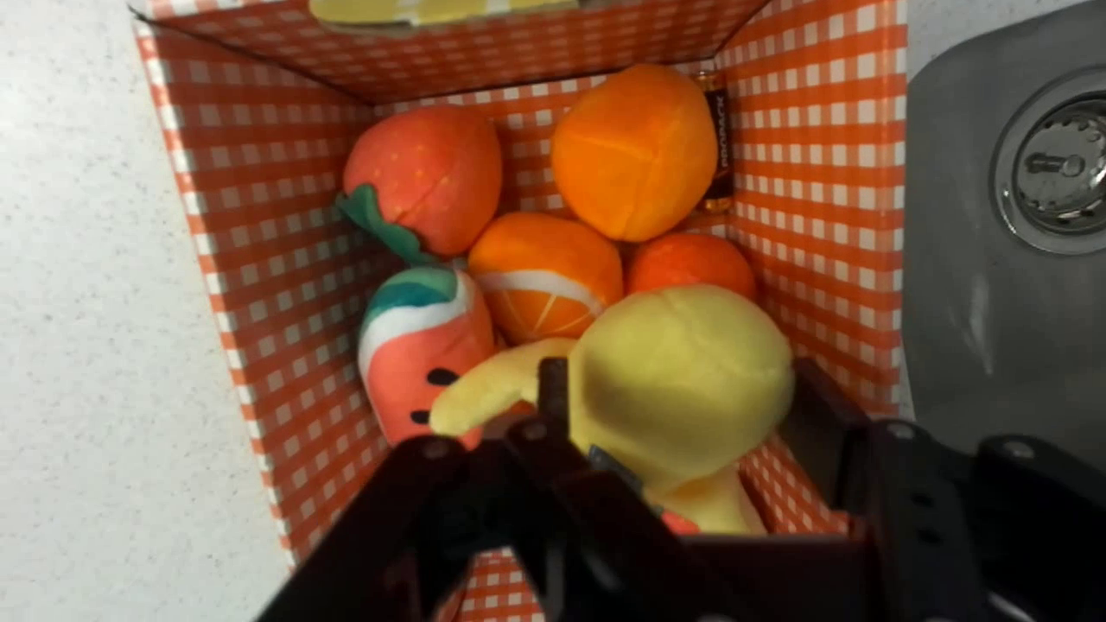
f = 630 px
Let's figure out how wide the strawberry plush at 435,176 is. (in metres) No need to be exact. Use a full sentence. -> From the image, the width of the strawberry plush at 435,176 is estimated at 0.05 m.
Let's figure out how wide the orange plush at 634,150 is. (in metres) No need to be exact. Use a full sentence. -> From the image, the width of the orange plush at 634,150 is estimated at 0.06 m.
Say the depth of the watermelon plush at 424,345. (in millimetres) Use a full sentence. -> The watermelon plush at 424,345 is at a depth of 187 mm.
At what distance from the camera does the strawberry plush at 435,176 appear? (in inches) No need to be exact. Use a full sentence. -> Looking through the camera, the strawberry plush at 435,176 is about 8 in away.
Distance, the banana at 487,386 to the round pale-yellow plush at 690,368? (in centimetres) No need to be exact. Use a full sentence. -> The banana at 487,386 and the round pale-yellow plush at 690,368 are 7 cm apart.
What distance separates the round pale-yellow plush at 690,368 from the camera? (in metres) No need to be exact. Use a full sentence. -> The round pale-yellow plush at 690,368 is at a depth of 0.15 m.
